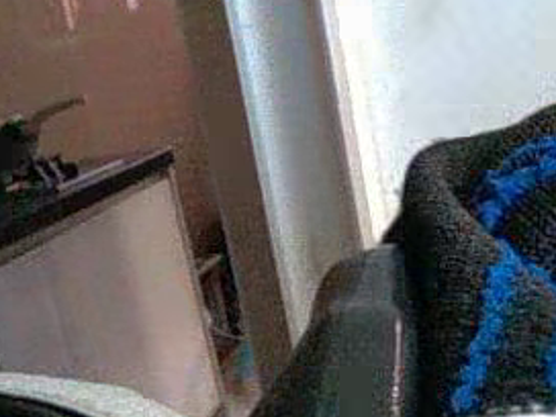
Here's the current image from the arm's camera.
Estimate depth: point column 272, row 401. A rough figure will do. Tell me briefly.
70 millimetres, roughly.
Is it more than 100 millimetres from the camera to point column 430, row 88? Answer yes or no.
Yes
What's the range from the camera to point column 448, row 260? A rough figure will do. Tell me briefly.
Roughly 75 millimetres from the viewpoint.
